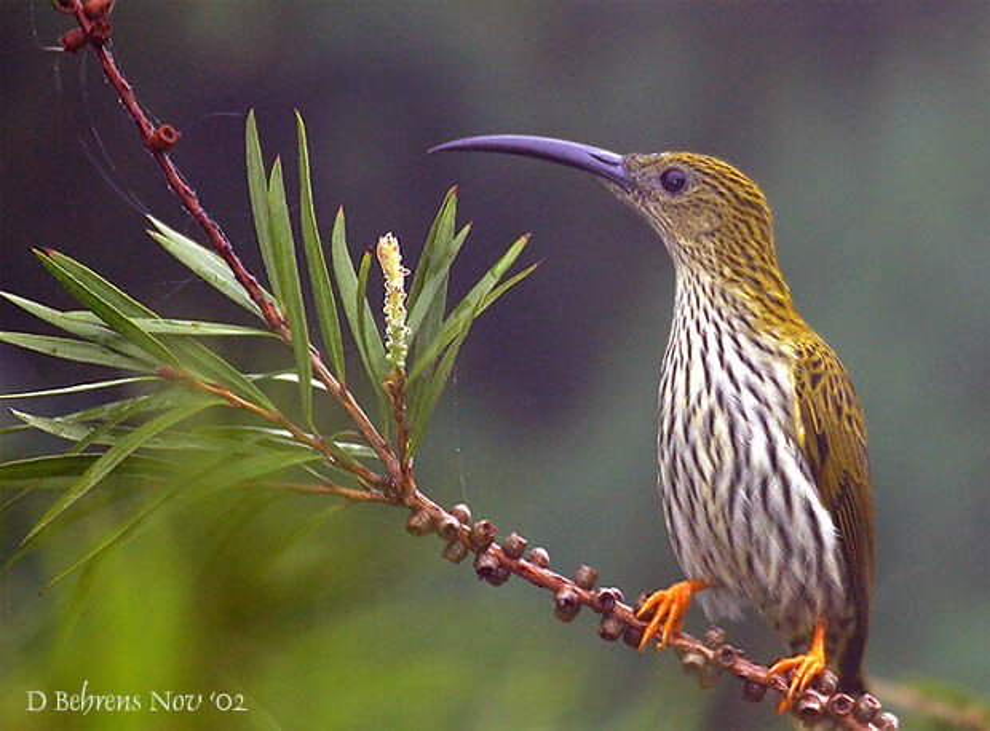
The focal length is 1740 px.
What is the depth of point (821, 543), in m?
0.39
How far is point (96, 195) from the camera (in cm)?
48.0
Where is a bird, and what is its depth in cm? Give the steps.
Pixel: (746, 422)
Edge pixels: (655, 154), (842, 690)
Size in the image = √((842 − 655)² + (690 − 154)²) = 568 px
Physical size ≈ 13.0 cm
Depth = focal length × physical size ÷ size in the image = 1740 × 13.0 ÷ 568 = 39.8 cm
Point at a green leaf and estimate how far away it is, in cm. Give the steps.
Pixel: (184, 486)
Edge pixels: (47, 584), (318, 454)
Size in the image = √((318 − 47)² + (584 − 454)²) = 301 px
Physical size ≈ 5.1 cm
Depth = focal length × physical size ÷ size in the image = 1740 × 5.1 ÷ 301 = 29.5 cm
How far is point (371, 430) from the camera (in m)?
0.30
